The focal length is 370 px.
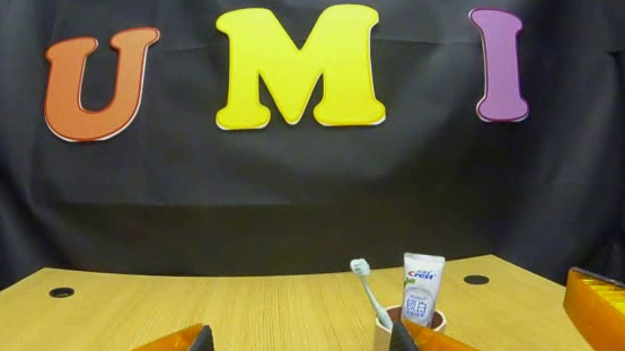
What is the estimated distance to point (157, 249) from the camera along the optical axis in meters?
0.585

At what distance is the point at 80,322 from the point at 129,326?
85 millimetres

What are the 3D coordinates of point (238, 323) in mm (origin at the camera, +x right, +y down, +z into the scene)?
(-106, 242, 473)

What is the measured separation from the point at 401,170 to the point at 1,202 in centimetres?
74.2

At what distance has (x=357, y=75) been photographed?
598 millimetres

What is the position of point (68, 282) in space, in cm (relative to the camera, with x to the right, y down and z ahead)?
(-45.6, 22.5, 53.4)

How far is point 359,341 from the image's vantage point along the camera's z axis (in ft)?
1.386

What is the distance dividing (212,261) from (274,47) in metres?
0.432

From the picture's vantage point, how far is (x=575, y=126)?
626 millimetres

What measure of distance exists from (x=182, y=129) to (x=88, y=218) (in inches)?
9.97

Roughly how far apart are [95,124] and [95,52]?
0.148m

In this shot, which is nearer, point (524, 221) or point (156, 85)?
point (156, 85)

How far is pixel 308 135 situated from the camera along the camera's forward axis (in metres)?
0.605

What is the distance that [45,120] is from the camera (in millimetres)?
494

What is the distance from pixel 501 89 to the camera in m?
0.623

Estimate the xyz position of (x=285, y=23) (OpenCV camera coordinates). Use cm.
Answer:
(-4.3, -29.2, 55.9)

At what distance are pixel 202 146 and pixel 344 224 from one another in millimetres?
291

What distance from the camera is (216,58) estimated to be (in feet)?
1.876

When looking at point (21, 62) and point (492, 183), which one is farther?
point (492, 183)

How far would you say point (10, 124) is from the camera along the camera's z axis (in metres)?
0.462

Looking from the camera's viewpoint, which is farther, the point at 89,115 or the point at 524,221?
the point at 524,221
